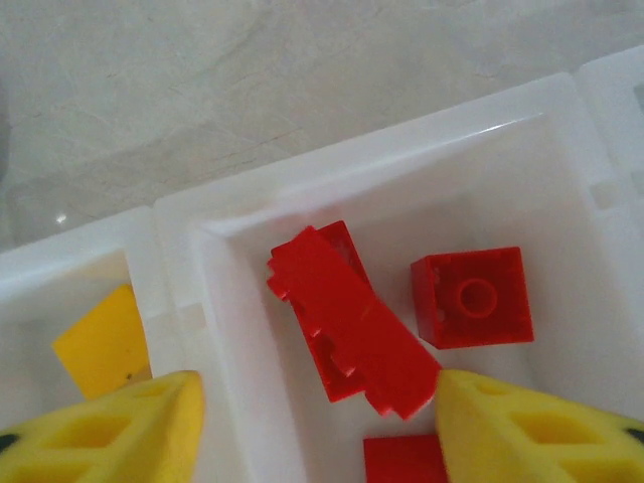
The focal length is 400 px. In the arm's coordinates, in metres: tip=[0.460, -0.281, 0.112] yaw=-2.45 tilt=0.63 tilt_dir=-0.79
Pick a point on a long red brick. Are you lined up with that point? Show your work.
Long red brick: pixel (352, 322)
Going straight down, the gripper lands at: (328, 362)
Gap right in the image ≈ 0.009 m
Gap up in the image ≈ 0.015 m
Image right, in the arm's axes = (cos(yaw), sin(yaw)) = (cos(-2.45), sin(-2.45)) = (-0.770, -0.638)
Image up, in the arm's axes = (-sin(yaw), cos(yaw)) = (0.638, -0.770)
Move = gap right × image right + gap up × image up = 0.009 × (-0.770, -0.638) + 0.015 × (0.638, -0.770) = (0.003, -0.017) m
New position = tip + move = (0.460, -0.281) + (0.003, -0.017) = (0.463, -0.298) m
Length of the move = √(0.003² + (-0.017)²) = 0.017 m
Lined up (within 0.02 m)? 0.017 < 0.02, so yes
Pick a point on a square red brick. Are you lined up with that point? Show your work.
Square red brick: pixel (473, 297)
Going straight down, the gripper lands at: (328, 362)
Gap right in the image ≈ 0.052 m
Gap up in the image ≈ 0.023 m
Image right, in the arm's axes = (cos(yaw), sin(yaw)) = (cos(-2.45), sin(-2.45)) = (-0.770, -0.638)
Image up, in the arm's axes = (-sin(yaw), cos(yaw)) = (0.638, -0.770)
Move = gap right × image right + gap up × image up = 0.052 × (-0.770, -0.638) + 0.023 × (0.638, -0.770) = (-0.025, -0.051) m
New position = tip + move = (0.460, -0.281) + (-0.025, -0.051) = (0.435, -0.332) m
Length of the move = √((-0.025)² + (-0.051)²) = 0.057 m
Lined up (within 0.02 m)? 0.057 ≥ 0.02, so no
